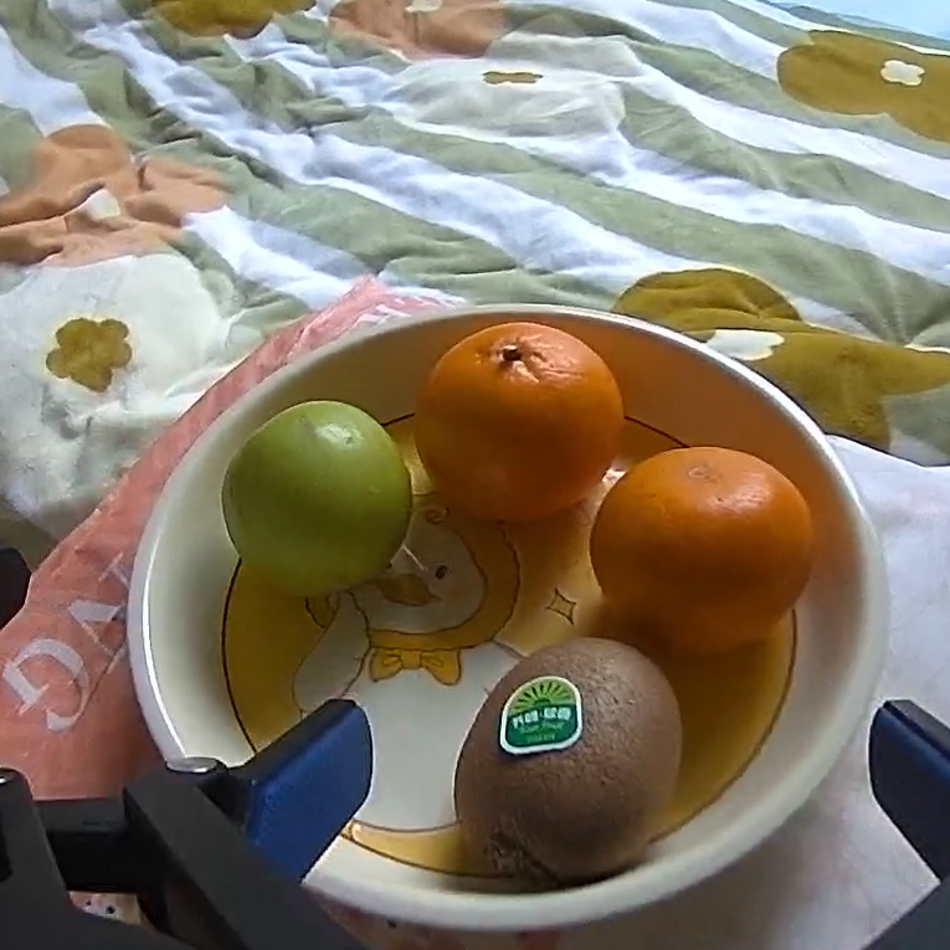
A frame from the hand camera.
Operator: Would the stickered kiwi turn out too wide for fingers spreading to 3.9 in? Yes or no?
Robot: No.
Operator: With the stickered kiwi as the fixed target, is the green apple moved down or up in the image?
Robot: down
Operator: which way does the cream bowl at (x=851, y=527) need to move to get to the stickered kiwi? left or right?
Robot: left
Operator: On the screen, which way vertically is the cream bowl at (x=851, y=527) from the stickered kiwi? Up or down?
Robot: up
Operator: Is the green apple positioned on the right or on the left of the cream bowl at (x=851, y=527), as seen in the image?
Robot: left
